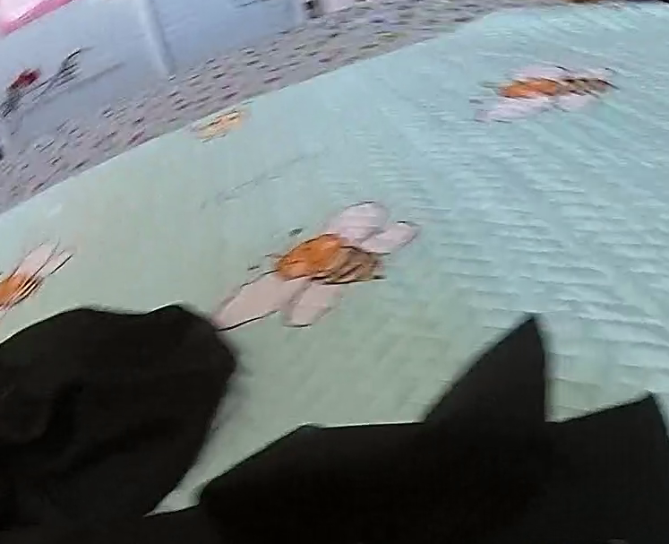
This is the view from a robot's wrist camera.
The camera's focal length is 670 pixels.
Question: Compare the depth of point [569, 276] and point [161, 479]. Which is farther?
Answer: Point [569, 276] is more distant.

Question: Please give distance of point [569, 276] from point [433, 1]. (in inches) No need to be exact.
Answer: Close to 46 in.

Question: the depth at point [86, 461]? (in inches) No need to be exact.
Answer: That's 11 in.

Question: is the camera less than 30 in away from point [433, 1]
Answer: Nope.

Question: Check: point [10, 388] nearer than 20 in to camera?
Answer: Yep.

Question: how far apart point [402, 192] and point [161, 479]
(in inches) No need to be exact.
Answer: It's about 11 in.

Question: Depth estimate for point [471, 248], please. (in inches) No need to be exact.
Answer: Looks like 15 in.

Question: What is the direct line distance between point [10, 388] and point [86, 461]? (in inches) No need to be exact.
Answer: The distance is about 2 in.

